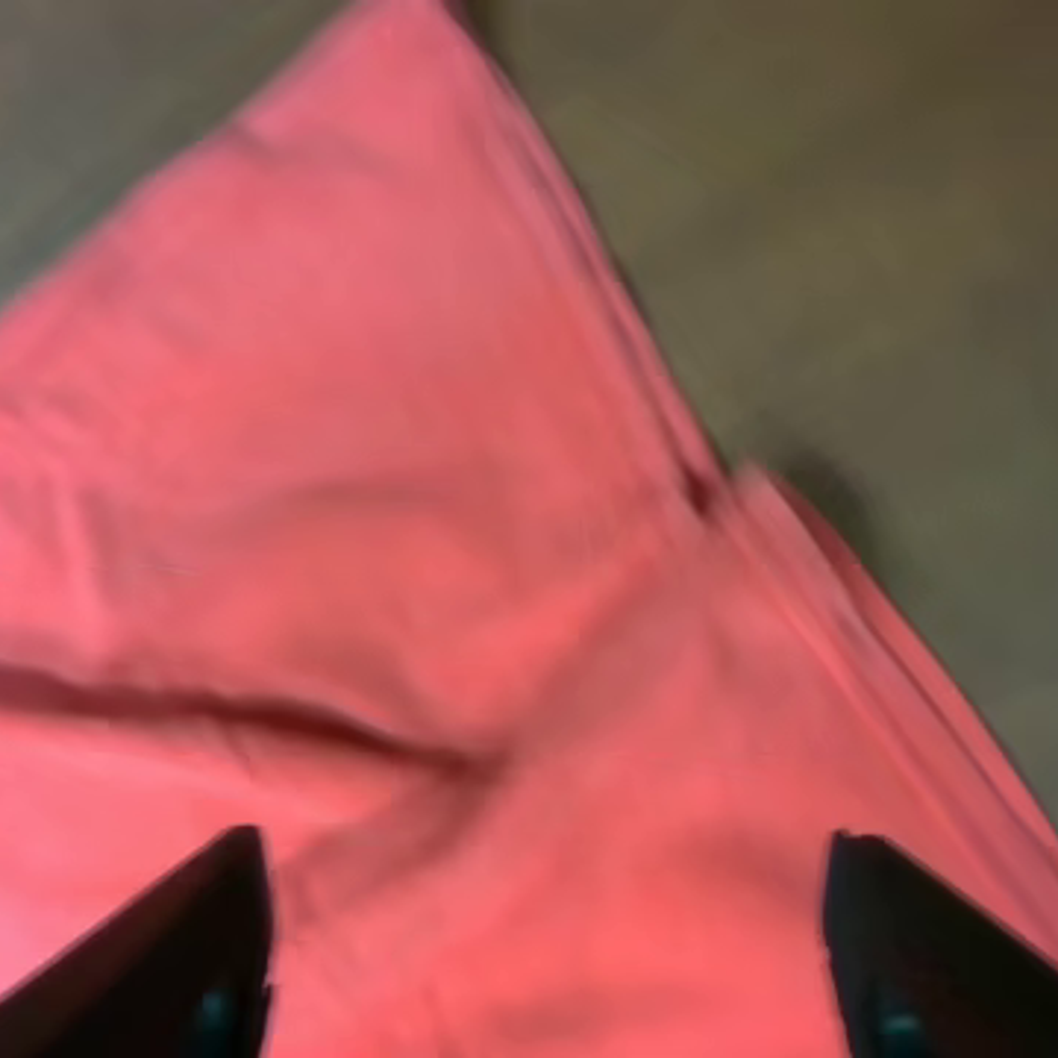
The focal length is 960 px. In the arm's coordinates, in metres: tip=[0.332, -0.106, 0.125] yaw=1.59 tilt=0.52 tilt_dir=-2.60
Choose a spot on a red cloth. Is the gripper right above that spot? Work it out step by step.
Red cloth: at (295, 556)
Going straight down, the gripper lands at: (728, 683)
Gap right in the image: about -0.117 m
Gap up in the image: about 0.028 m
Image right, in the arm's axes = (cos(yaw), sin(yaw)) = (cos(1.59), sin(1.59)) = (-0.019, 1.000)
Image up, in the arm's axes = (-sin(yaw), cos(yaw)) = (-1.000, -0.019)
Move = gap right * image right + gap up * image up = -0.117 * (-0.019, 1.000) + 0.028 * (-1.000, -0.019) = (-0.026, -0.118) m
Target = tip + move = (0.332, -0.106) + (-0.026, -0.118) = (0.306, -0.224) m
Length of the move = sqrt((-0.026)^2 + (-0.118)^2) = 0.121 m
Lined up (within 0.02 m)? 0.121 >= 0.02, so no
